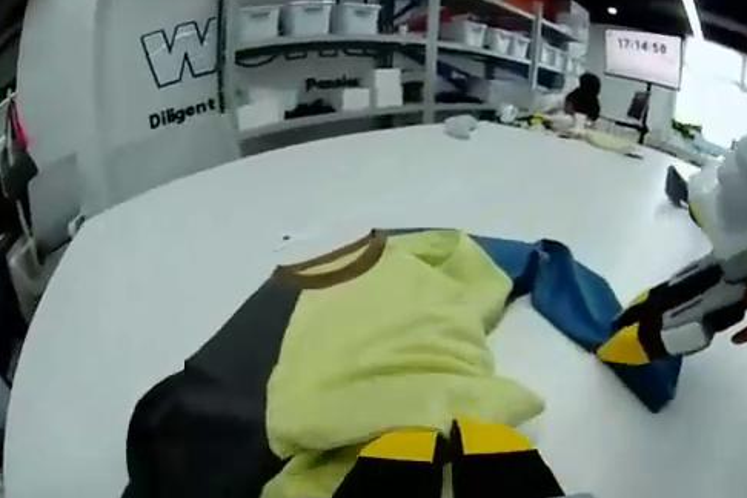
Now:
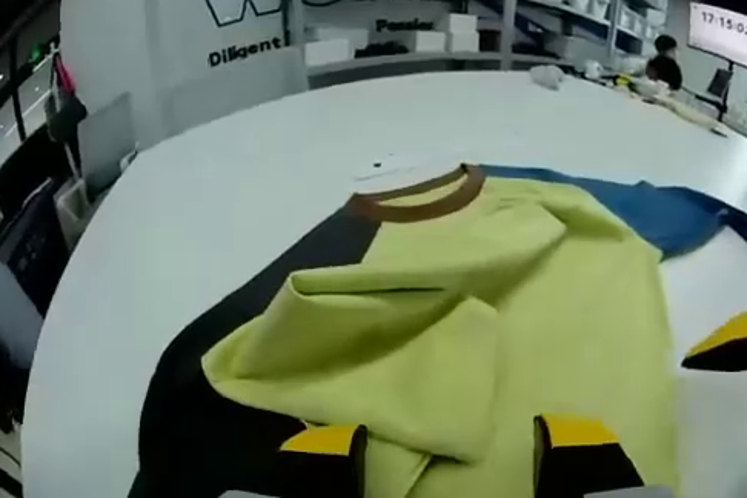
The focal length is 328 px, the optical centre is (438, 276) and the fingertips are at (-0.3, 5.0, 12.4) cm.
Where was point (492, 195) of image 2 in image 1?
[394, 256]
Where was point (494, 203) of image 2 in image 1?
[395, 263]
